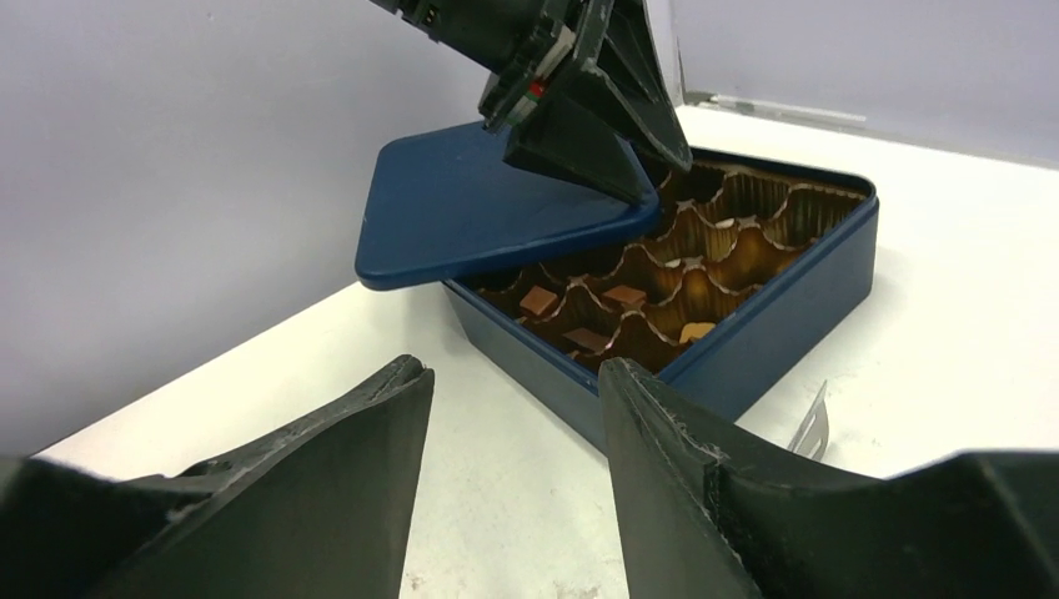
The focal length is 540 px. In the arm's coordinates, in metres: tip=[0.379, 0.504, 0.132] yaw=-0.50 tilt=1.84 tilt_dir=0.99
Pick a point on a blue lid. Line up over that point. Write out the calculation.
Blue lid: at (465, 215)
Spot straight below the gripper: (600, 582)
Offset right in the image: about -0.046 m
Offset up in the image: about 0.195 m
Image right, in the arm's axes = (cos(yaw), sin(yaw)) = (cos(-0.50), sin(-0.50)) = (0.878, -0.479)
Image up, in the arm's axes = (-sin(yaw), cos(yaw)) = (0.479, 0.878)
Move = offset right * image right + offset up * image up = -0.046 * (0.878, -0.479) + 0.195 * (0.479, 0.878) = (0.053, 0.193) m
Target = tip + move = (0.379, 0.504) + (0.053, 0.193) = (0.432, 0.697) m
Distance to move = sqrt(0.053^2 + 0.193^2) = 0.200 m
Lined up before moving (within 0.02 m)? 0.200 >= 0.02, so no
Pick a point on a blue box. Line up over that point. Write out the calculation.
Blue box: at (737, 361)
Spot straight below the gripper: (600, 582)
Offset right in the image: about 0.075 m
Offset up in the image: about 0.065 m
Image right, in the arm's axes = (cos(yaw), sin(yaw)) = (cos(-0.50), sin(-0.50)) = (0.878, -0.479)
Image up, in the arm's axes = (-sin(yaw), cos(yaw)) = (0.479, 0.878)
Move = offset right * image right + offset up * image up = 0.075 * (0.878, -0.479) + 0.065 * (0.479, 0.878) = (0.097, 0.021) m
Target = tip + move = (0.379, 0.504) + (0.097, 0.021) = (0.476, 0.525) m
Distance to move = sqrt(0.097^2 + 0.021^2) = 0.099 m
Lined up before moving (within 0.02 m)? 0.099 >= 0.02, so no
